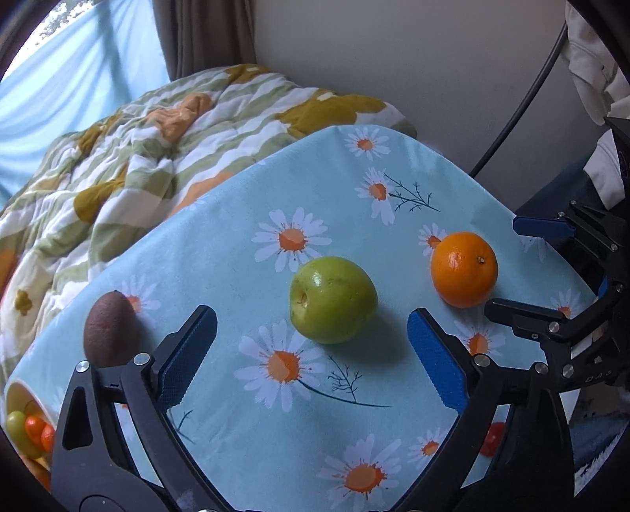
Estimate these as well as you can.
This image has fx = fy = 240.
Point to a green apple. Answer in JSON.
=> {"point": [333, 299]}
What's farther from the viewpoint: the surface at (x=470, y=126) or the surface at (x=410, y=410)? Answer in JSON.
=> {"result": "surface at (x=470, y=126)"}
Could you estimate how far the daisy tablecloth at (x=276, y=433) is from the camera? [cm] Answer in JSON.
=> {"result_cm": 12.0}
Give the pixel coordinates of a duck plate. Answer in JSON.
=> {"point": null}
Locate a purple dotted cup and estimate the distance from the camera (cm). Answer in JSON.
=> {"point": null, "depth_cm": null}
